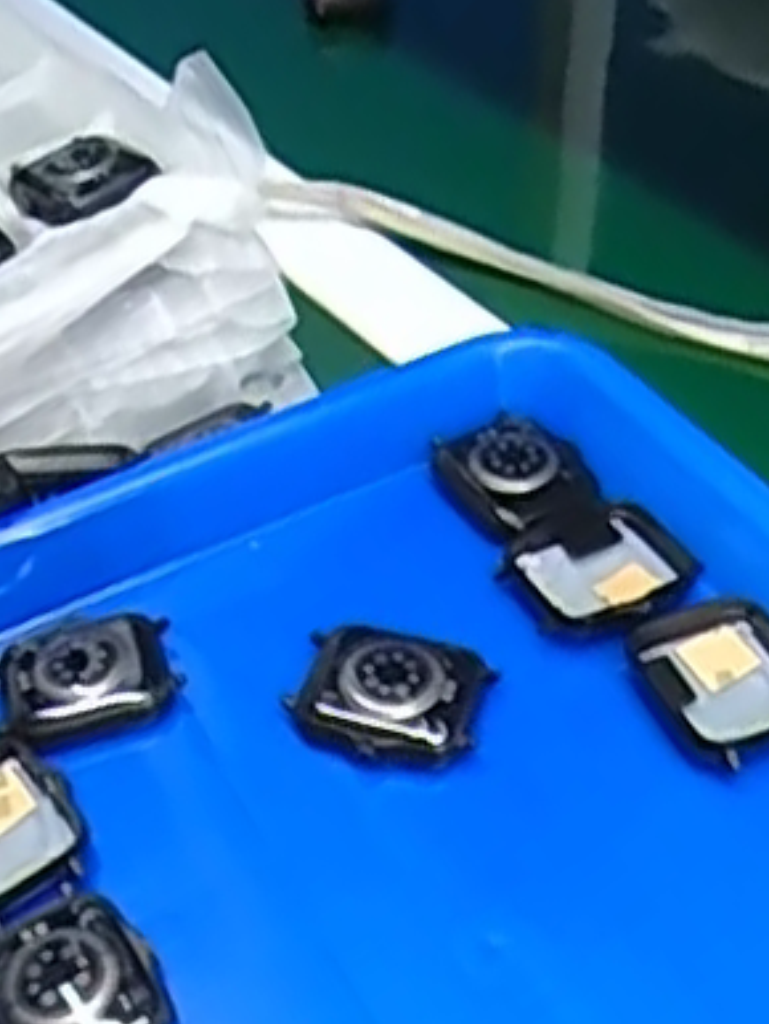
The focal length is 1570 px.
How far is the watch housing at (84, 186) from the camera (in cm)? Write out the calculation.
Endpoints: (22, 213), (145, 154)
Real size ~ 4.2 cm
Size in pixels = sqrt((145 - 22)**2 + (213 - 154)**2) = 136 px
Depth = focal length * real size / size in pixels = 1570 * 4.2 / 136 = 48.5 cm
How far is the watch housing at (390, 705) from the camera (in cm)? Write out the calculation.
Endpoints: (290, 696), (469, 749)
Real size ~ 4.6 cm
Size in pixels = sqrt((469 - 290)**2 + (749 - 696)**2) = 187 px
Depth = focal length * real size / size in pixels = 1570 * 4.6 / 187 = 38.6 cm
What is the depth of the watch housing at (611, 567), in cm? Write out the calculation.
Endpoints: (500, 569), (698, 567)
Real size ~ 5.3 cm
Size in pixels = sqrt((698 - 500)**2 + (569 - 567)**2) = 198 px
Depth = focal length * real size / size in pixels = 1570 * 5.3 / 198 = 42.0 cm
